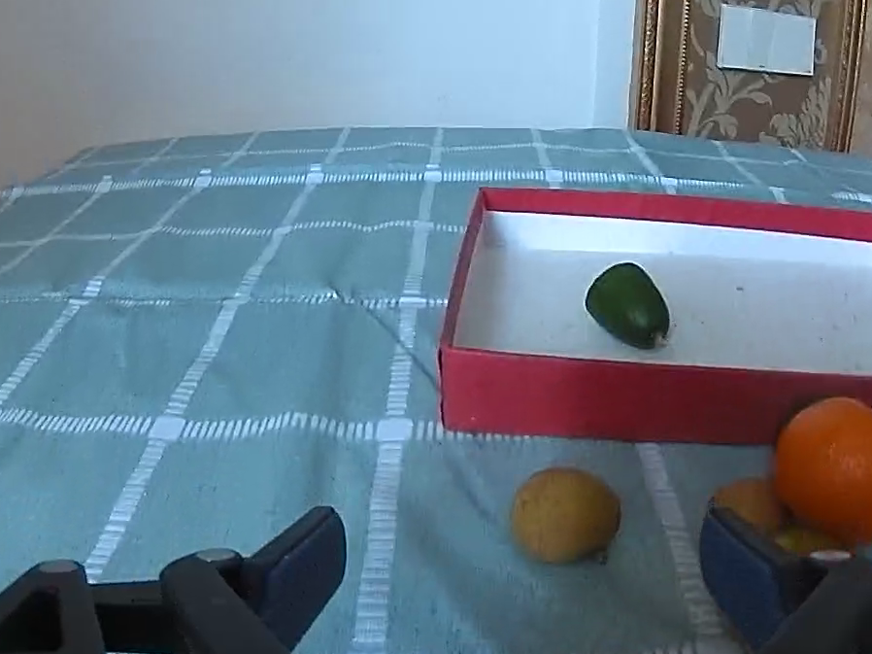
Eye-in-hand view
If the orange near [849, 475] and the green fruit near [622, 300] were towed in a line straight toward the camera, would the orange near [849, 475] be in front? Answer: yes
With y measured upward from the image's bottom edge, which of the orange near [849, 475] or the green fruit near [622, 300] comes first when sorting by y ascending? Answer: the orange
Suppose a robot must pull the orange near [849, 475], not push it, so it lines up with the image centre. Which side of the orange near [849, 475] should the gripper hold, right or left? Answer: left
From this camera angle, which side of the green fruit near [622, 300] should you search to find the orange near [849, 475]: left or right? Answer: right
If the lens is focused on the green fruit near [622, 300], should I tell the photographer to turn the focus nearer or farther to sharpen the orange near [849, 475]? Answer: nearer
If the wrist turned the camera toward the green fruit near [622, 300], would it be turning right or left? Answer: right
